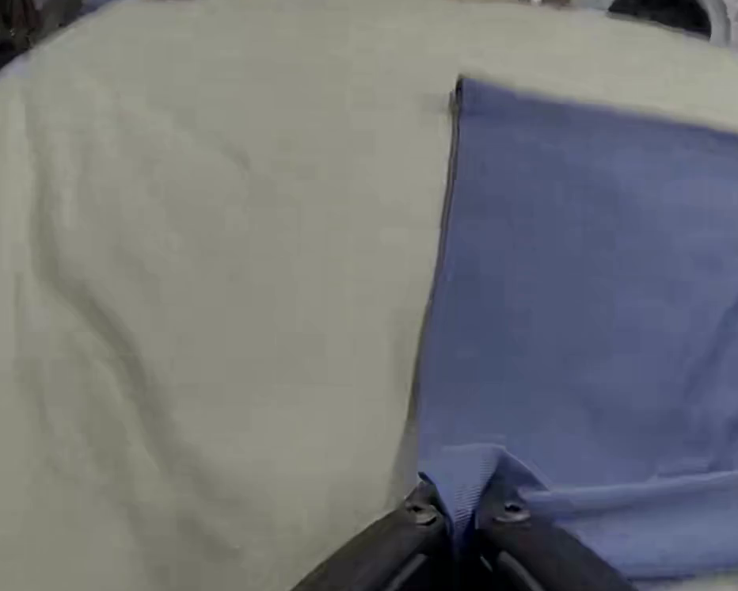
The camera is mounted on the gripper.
Query: At what distance from the camera does pixel 690,410 appear? (in cm) Digits only.
Result: 17.5
Query: Is pixel 477,16 less than 90 cm away from where the picture was taken? (yes/no)
Result: Yes
Query: What depth would a depth sensor at the camera report for pixel 336,20? (in cm) Digits only.
Result: 55.8
Query: What's the range from the camera to pixel 687,7? (in cm) Digits only.
Result: 88.2
